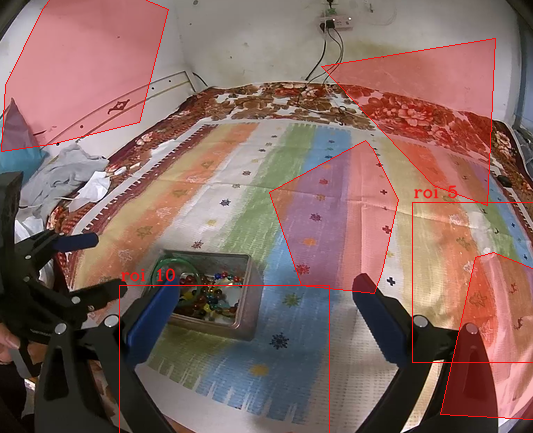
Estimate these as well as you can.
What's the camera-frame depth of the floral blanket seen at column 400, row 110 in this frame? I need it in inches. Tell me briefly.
Somewhere near 29.2 inches.
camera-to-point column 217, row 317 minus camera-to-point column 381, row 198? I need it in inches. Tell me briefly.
About -6.0 inches.
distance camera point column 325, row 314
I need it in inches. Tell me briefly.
Looks like 9.7 inches.
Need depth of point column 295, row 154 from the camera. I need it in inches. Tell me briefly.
Somewhere near 22.6 inches.
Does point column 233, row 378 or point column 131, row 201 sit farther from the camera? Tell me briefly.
Point column 131, row 201.
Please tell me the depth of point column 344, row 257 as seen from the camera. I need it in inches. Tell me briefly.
Looks like 12.6 inches.
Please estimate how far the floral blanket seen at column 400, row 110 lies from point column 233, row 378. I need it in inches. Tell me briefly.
Looks like 42.2 inches.
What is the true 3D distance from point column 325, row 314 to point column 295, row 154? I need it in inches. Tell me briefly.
Close to 17.3 inches.
